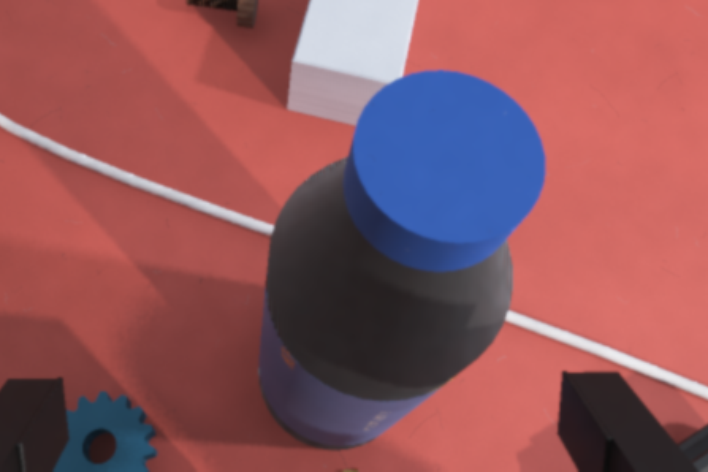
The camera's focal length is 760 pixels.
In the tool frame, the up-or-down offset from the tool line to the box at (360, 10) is 7.4 centimetres up.
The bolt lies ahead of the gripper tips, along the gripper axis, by 18.9 centimetres.
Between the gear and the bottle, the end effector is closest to the bottle.
